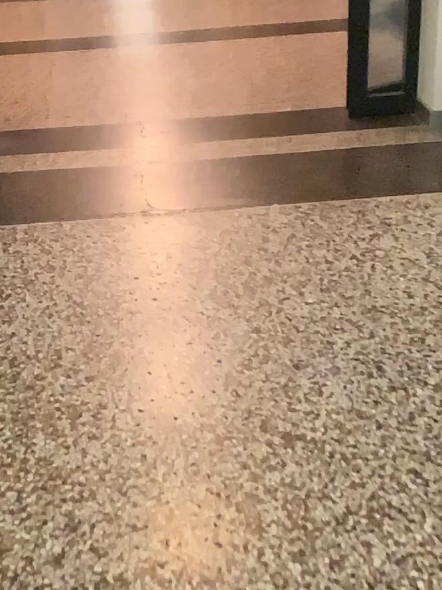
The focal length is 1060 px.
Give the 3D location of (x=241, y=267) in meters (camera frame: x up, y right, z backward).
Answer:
(0.10, 0.07, -3.65)

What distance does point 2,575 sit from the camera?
7.04 feet

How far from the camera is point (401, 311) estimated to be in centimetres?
325

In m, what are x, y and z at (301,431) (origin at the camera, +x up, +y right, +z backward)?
(-0.34, 0.20, -2.63)

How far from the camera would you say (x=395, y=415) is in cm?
267

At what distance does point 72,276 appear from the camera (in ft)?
11.9

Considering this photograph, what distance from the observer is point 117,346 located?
3.11 m

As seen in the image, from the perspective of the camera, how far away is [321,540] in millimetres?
2221

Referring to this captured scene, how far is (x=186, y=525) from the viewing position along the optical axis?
2286mm

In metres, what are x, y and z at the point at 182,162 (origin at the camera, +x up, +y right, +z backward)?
(0.59, -0.17, -4.73)

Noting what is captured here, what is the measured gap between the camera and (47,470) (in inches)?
98.5

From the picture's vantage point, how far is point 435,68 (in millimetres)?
5050
